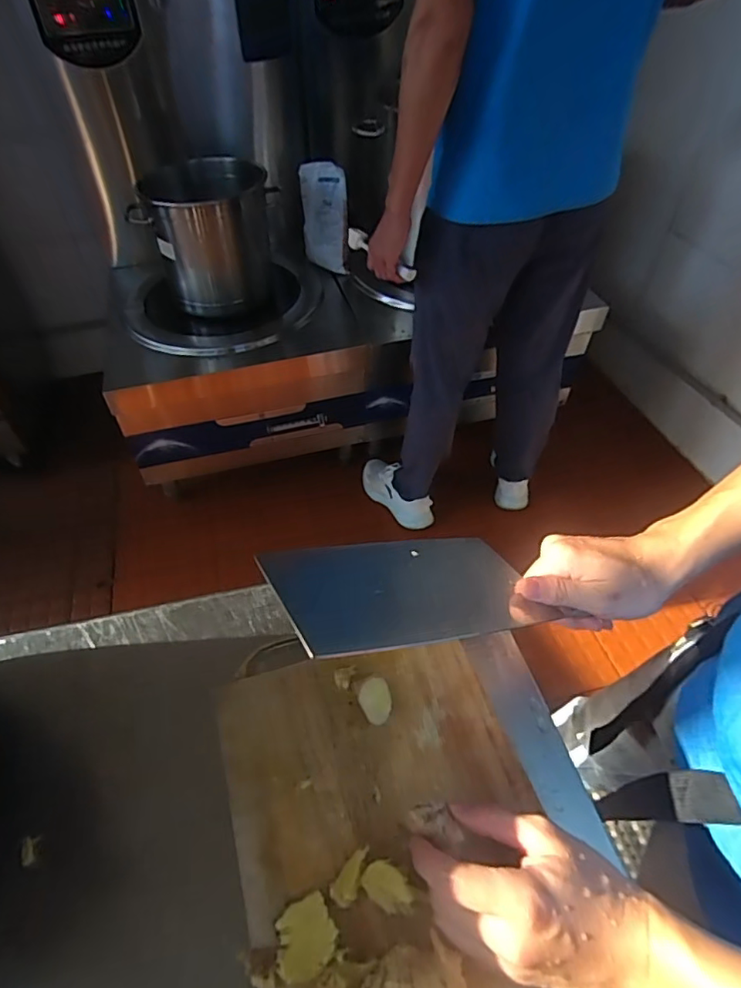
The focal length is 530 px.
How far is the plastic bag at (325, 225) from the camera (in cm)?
145.1
